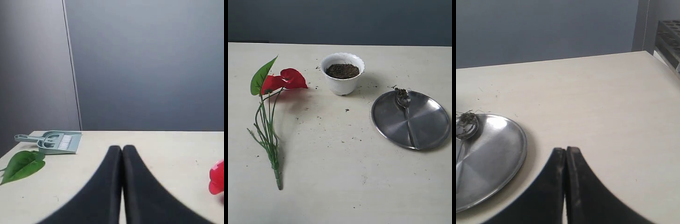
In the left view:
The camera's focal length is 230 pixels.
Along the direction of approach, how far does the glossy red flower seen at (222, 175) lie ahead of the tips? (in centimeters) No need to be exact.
Looks like 22 cm.
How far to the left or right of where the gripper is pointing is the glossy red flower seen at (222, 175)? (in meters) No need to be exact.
From here, 0.17 m right.
